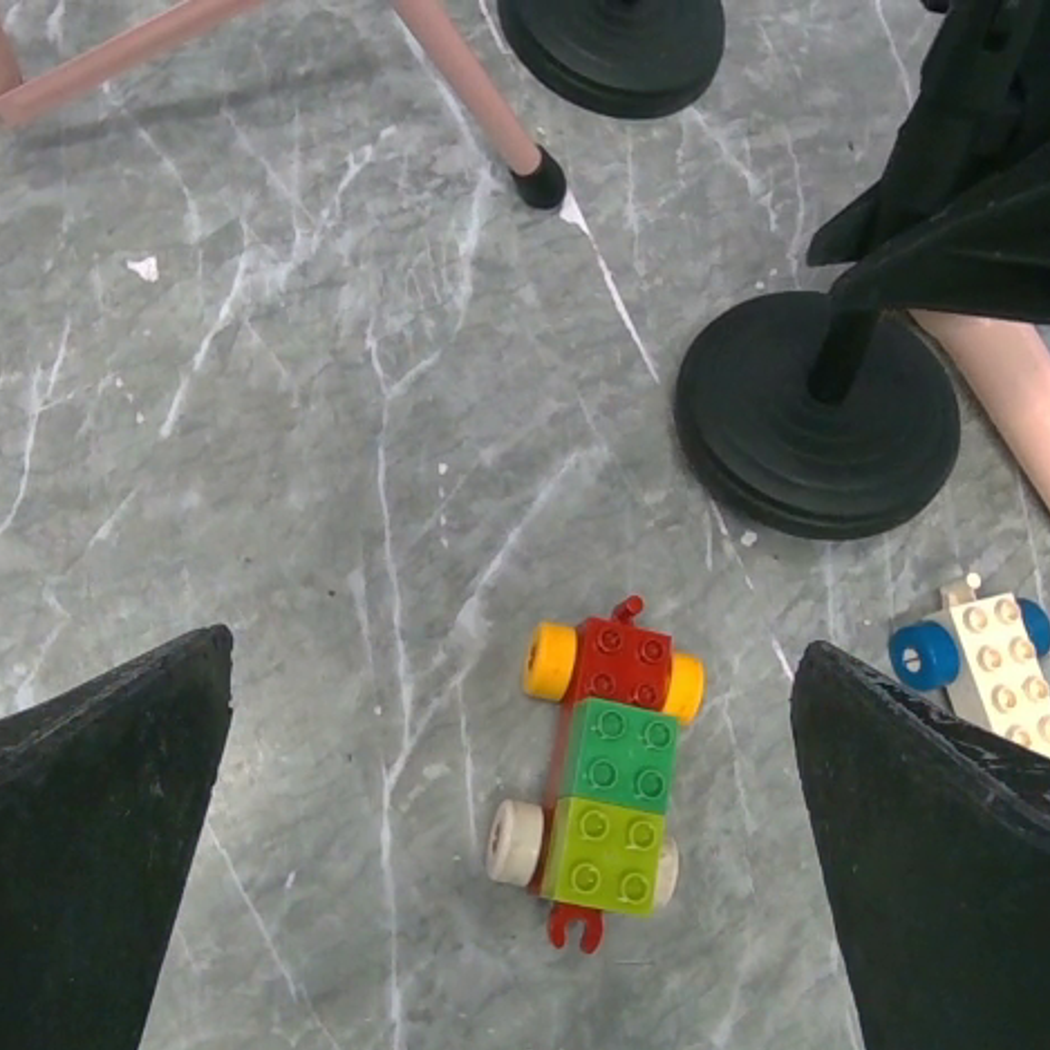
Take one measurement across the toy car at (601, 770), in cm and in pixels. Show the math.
Real size: about 12.2 cm
Opposite edges: (565, 942), (638, 598)
Size in the image = sqrt((638 - 565)^2 + (942 - 598)^2) = 352 px
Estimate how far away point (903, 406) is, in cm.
40.1
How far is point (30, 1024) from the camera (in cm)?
9.3
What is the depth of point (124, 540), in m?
0.337
